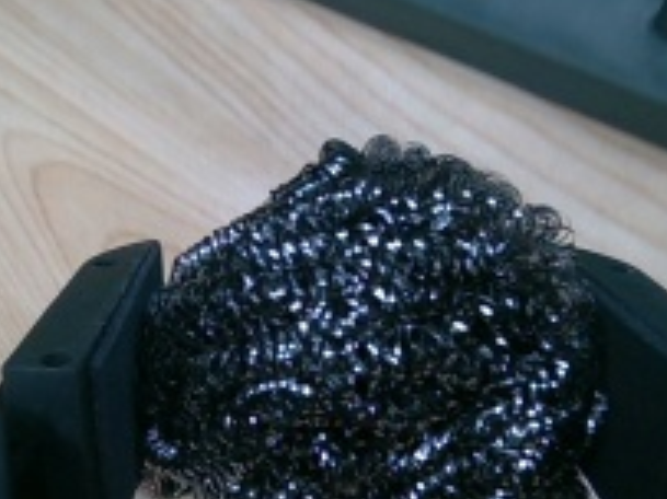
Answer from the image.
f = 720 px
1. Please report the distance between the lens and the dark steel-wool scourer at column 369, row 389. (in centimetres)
8 centimetres.
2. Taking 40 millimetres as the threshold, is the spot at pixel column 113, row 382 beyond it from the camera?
Yep.
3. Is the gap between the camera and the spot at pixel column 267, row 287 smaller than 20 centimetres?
Yep.
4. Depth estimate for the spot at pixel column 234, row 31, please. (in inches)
8 inches.
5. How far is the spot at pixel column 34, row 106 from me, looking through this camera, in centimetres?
18 centimetres.
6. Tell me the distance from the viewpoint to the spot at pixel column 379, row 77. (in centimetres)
18 centimetres.
